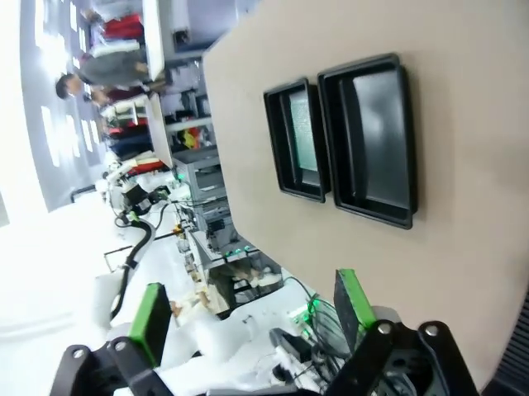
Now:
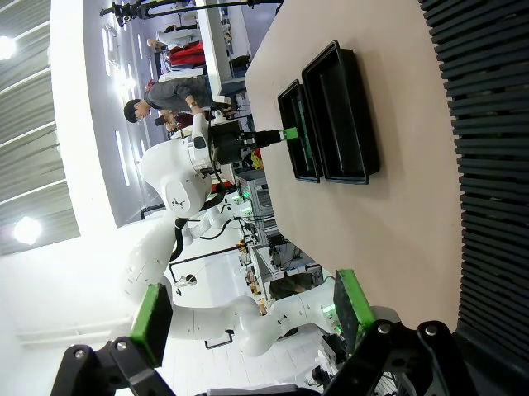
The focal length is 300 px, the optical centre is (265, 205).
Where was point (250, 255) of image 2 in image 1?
[189, 241]
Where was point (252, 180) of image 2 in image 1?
[190, 163]
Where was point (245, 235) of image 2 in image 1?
[182, 219]
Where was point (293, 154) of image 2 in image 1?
[279, 163]
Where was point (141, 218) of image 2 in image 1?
[71, 201]
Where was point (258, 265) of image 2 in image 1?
[198, 252]
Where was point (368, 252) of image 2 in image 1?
[377, 285]
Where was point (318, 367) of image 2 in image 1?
[278, 365]
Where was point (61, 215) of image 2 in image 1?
out of view
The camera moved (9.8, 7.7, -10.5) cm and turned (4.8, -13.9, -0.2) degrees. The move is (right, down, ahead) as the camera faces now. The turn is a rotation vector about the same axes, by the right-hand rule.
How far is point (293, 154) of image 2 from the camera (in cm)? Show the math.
Match in image 1: (279, 163)
Lens distortion: small
Without the rotation = (279, 163) rotated by (-4.8, 13.9, 0.2) degrees = (354, 187)
Shift in x = 354 − 293 = 61 px
Pixels from centre = 354 − 265 = 89 px
Depth = (focal length × move right − pixels from centre × move ahead) ÷ shift = (300 × 9.8 − 89 × (-10.5)) ÷ 61 = (2940 − (-934.5)) ÷ 61 = 3874.5 ÷ 61 = 63.5 cm
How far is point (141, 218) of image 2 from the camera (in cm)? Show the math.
Match in image 1: (71, 201)
Lens distortion: too large to triangulate
Depth by eye ≈ 484.4 cm
